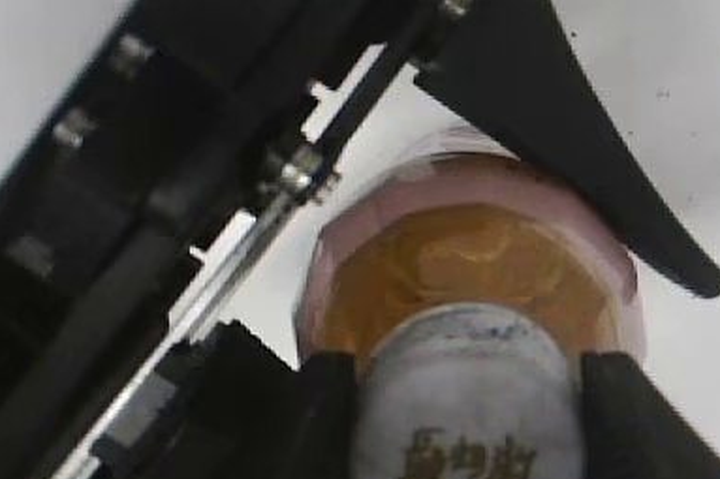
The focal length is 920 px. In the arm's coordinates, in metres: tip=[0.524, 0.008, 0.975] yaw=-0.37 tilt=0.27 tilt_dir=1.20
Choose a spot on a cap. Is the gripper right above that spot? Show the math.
Cap: pixel (463, 461)
Going straight down, the gripper lands at: (471, 425)
Gap right in the image ≈ -0.002 m
Gap up in the image ≈ 0.002 m
Image right, in the arm's axes = (cos(yaw), sin(yaw)) = (cos(-0.37), sin(-0.37)) = (0.932, -0.362)
Image up, in the arm's axes = (-sin(yaw), cos(yaw)) = (0.362, 0.932)
Move = gap right × image right + gap up × image up = -0.002 × (0.932, -0.362) + 0.002 × (0.362, 0.932) = (-0.001, 0.003) m
Target = tip + move = (0.524, 0.008) + (-0.001, 0.003) = (0.523, 0.011) m
Distance to move = √((-0.001)² + 0.003²) = 0.003 m
Lined up (within 0.02 m)? 0.003 < 0.02, so yes
